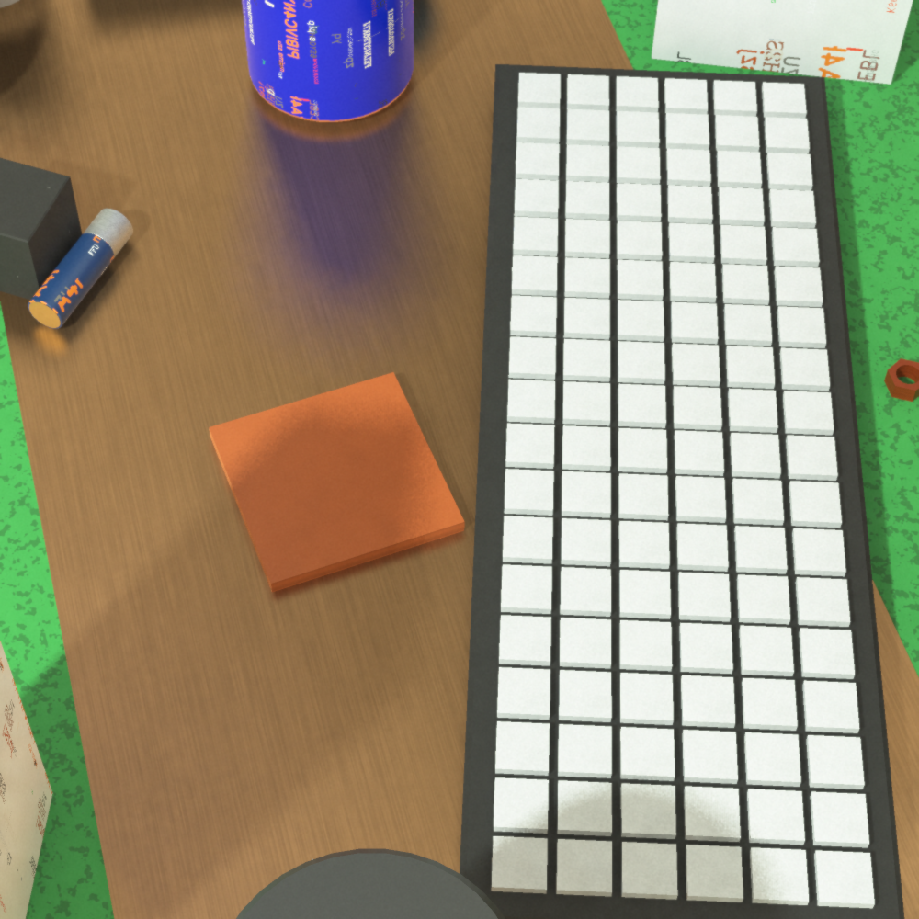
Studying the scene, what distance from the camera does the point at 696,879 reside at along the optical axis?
574 mm

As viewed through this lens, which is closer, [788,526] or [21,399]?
[788,526]

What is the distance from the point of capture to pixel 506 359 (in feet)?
2.261

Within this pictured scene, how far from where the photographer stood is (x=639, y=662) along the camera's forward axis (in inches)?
24.24

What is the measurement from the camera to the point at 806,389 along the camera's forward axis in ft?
2.240

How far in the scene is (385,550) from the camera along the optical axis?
65.5 centimetres

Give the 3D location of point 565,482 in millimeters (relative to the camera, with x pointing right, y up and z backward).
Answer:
(35, -8, -655)

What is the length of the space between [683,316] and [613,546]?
0.100 meters

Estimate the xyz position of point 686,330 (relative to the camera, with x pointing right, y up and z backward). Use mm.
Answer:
(80, 46, -694)

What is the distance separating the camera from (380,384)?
693 mm

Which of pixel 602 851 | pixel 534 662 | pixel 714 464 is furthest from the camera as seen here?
pixel 714 464

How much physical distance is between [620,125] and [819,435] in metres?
0.157

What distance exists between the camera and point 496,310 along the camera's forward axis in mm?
702

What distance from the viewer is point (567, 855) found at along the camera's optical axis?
22.73 inches

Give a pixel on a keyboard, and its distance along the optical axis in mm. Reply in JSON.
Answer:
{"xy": [671, 515], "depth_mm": 652}

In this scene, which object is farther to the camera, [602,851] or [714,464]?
[714,464]

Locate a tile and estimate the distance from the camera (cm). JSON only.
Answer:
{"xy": [334, 481], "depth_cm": 66.8}

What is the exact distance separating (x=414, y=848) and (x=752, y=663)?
0.120 m

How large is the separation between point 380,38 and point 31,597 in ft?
0.828
